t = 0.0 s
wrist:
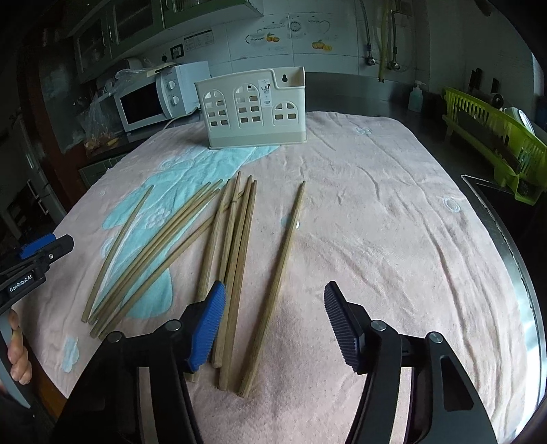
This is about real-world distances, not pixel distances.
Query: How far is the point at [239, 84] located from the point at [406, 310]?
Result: 0.380 m.
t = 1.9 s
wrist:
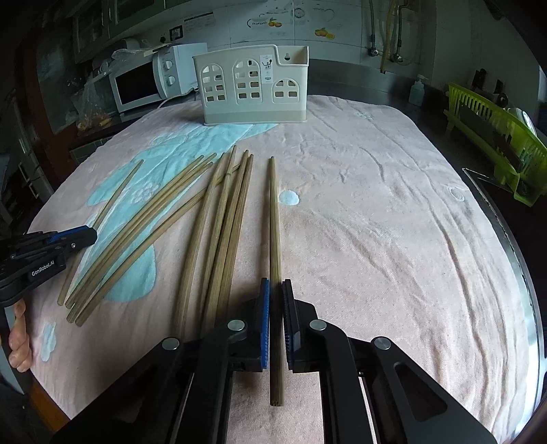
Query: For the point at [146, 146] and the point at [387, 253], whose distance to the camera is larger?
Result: The point at [146, 146].
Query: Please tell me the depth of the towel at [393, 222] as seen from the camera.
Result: 0.171 m.
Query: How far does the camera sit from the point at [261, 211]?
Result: 0.187 m.
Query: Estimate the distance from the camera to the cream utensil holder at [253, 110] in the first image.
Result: 0.319 m.
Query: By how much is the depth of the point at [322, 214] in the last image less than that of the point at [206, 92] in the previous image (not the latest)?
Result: 0.122 m.
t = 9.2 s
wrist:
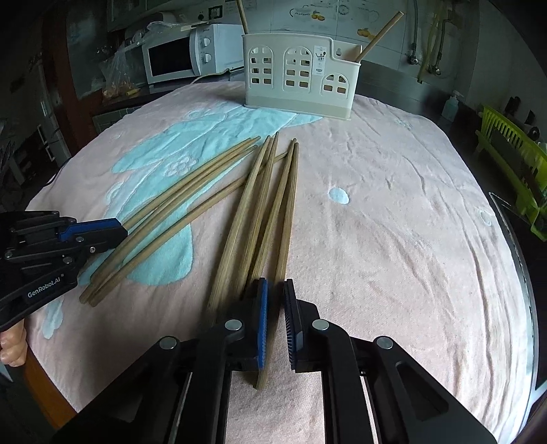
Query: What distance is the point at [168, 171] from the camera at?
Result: 0.210 m.
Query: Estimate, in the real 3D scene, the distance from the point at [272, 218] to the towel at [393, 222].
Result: 0.108 m.
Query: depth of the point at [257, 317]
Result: 0.078 m.
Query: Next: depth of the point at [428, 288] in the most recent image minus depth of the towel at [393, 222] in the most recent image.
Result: -0.040 m.
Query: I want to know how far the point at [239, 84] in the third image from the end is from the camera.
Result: 0.285 m.
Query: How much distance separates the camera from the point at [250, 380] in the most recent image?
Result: 0.094 m.
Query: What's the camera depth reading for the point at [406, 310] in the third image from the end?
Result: 0.135 m.
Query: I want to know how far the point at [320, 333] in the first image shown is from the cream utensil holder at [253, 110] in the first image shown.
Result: 0.345 m.
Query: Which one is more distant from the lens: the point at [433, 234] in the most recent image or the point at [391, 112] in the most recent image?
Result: The point at [391, 112] in the most recent image.
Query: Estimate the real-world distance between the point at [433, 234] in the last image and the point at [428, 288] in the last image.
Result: 0.062 m.
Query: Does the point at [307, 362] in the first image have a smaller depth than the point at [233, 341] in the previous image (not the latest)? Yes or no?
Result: No.
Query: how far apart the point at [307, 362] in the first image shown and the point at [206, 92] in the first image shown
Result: 0.408 m.
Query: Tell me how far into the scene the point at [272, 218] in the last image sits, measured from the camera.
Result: 0.163 m.
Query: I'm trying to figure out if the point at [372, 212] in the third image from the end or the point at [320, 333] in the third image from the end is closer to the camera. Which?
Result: The point at [320, 333] in the third image from the end.
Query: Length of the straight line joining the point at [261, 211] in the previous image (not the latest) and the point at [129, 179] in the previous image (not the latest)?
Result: 0.212 m.
